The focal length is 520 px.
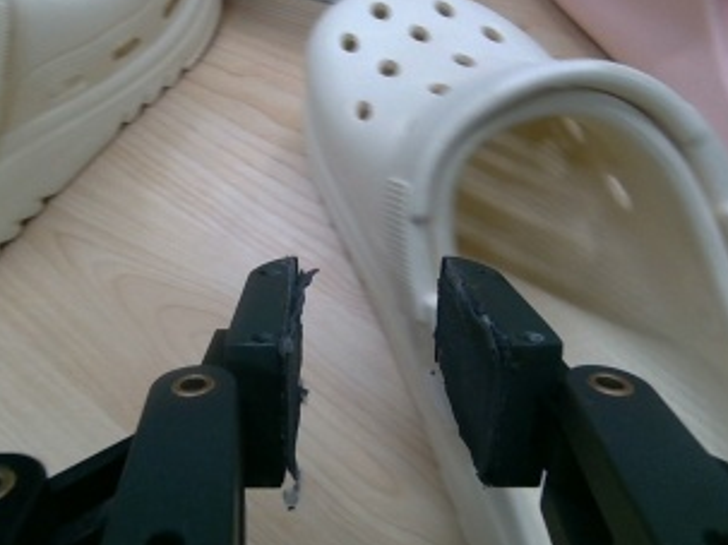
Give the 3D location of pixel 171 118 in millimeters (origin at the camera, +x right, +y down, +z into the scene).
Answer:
(-105, -84, 277)

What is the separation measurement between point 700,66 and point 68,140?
0.939 feet

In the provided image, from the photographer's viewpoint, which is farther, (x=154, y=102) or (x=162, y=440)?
(x=154, y=102)

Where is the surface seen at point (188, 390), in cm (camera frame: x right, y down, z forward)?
(-2.4, 1.6, 7.0)

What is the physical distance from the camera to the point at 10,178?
23.5 cm

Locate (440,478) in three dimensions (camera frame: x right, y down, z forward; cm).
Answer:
(2.7, 7.3, 18.5)

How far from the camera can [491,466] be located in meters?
0.078

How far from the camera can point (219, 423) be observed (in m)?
0.063

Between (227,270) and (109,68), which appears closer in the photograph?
(227,270)

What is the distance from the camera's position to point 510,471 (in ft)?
0.255

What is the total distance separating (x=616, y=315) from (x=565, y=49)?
147 mm

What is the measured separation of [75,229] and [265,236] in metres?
0.100

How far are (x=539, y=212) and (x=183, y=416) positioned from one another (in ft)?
0.560

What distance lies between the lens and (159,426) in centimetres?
6.1

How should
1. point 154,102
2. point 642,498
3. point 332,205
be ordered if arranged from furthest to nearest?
point 154,102 → point 332,205 → point 642,498

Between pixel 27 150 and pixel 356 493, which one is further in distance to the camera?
pixel 27 150

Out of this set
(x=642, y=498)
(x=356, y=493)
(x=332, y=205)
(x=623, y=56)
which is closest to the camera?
(x=642, y=498)

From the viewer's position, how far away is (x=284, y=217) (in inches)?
9.48

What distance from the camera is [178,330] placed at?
22.0 centimetres

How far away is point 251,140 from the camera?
264 mm

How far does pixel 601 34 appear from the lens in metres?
0.257

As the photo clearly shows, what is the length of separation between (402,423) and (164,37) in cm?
23.2

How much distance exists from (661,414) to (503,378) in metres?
0.019
